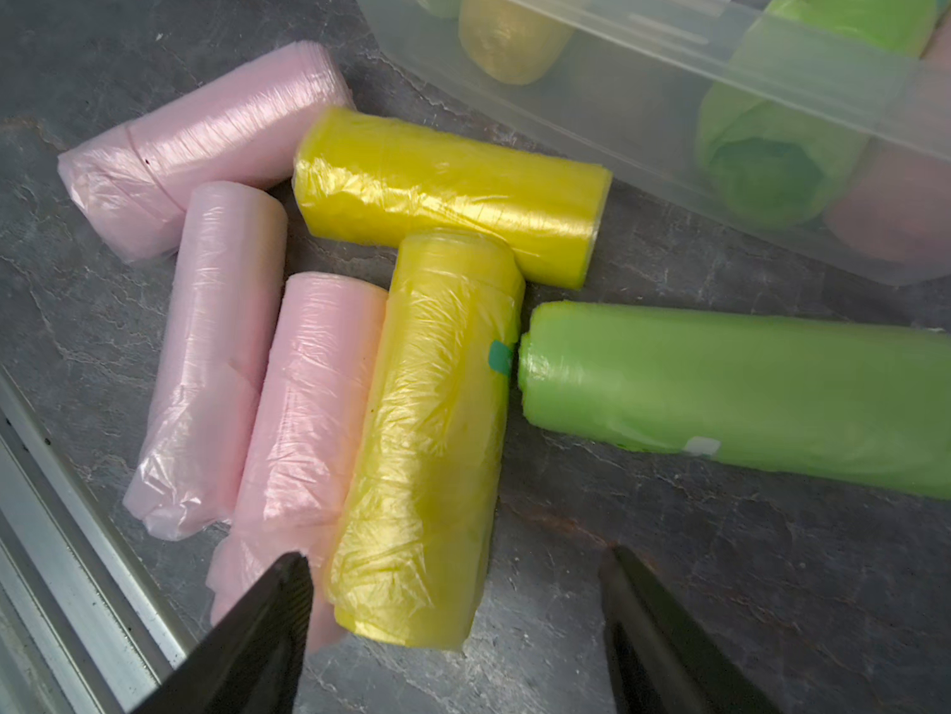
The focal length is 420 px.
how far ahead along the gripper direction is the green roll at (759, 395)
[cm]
Looks like 5.8 centimeters.
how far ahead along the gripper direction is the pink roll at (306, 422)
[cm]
Looks like 7.2 centimeters.
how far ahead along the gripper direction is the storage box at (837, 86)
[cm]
Looks like 6.2 centimeters.
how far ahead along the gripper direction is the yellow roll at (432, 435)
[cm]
Looks like 5.5 centimeters.
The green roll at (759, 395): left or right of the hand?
It's right for the green roll at (759, 395).
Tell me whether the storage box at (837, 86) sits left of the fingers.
nope
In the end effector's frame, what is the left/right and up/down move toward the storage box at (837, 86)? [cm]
Go 9.8 centimeters to the right and 9.4 centimeters up.
